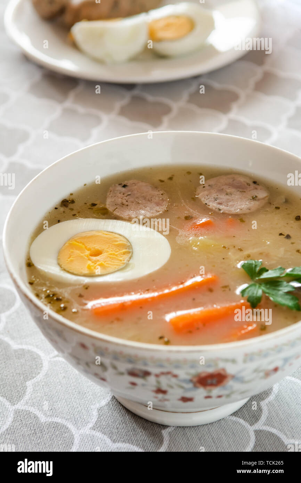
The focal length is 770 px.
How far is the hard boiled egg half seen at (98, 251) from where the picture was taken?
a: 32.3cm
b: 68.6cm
a
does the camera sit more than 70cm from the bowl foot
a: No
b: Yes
a
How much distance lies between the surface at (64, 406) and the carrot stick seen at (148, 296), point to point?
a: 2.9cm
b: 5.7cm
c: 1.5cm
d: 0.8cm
b
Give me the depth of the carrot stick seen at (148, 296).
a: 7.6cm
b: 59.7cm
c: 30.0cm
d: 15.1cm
c
